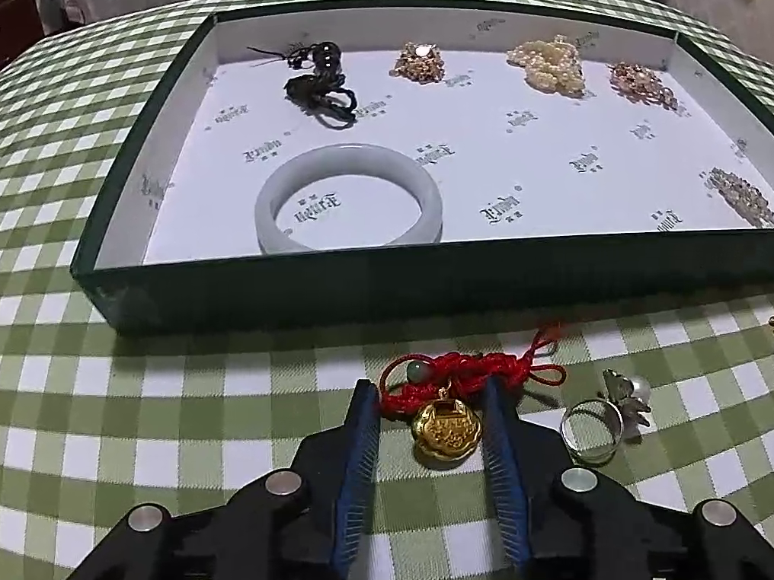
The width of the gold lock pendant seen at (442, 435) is 19 millimetres.
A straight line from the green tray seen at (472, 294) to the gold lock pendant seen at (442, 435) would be 43 millimetres long.
